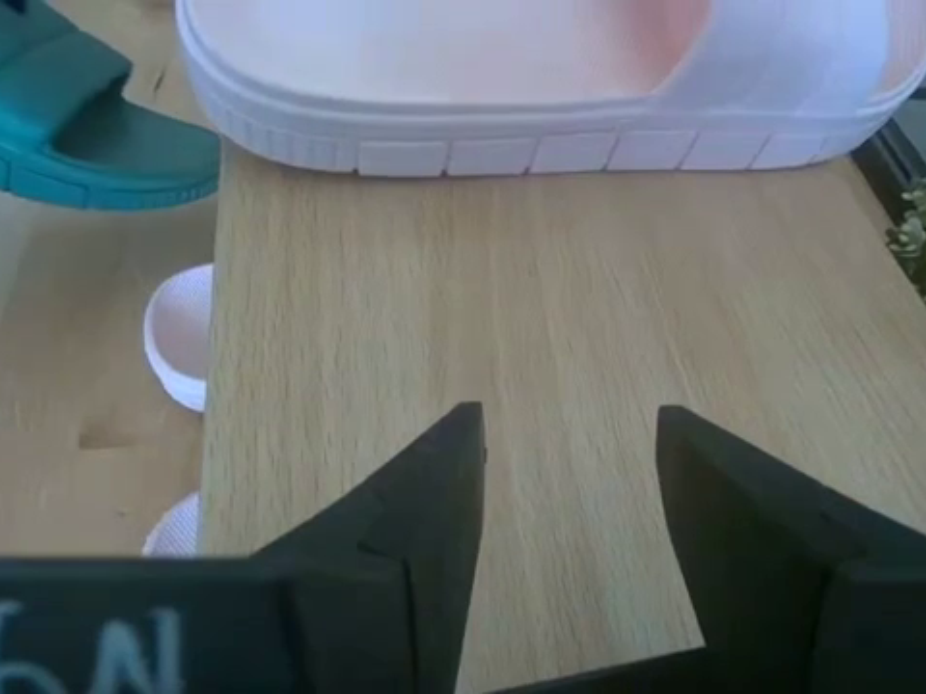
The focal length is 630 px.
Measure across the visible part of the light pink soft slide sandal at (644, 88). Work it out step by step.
True span ≈ 21.3 cm
Edges: (195, 88), (913, 88)
Apparent span = 913 - 195 = 718 px
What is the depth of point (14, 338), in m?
0.293
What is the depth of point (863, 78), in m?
0.185
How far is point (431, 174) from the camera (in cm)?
18.3
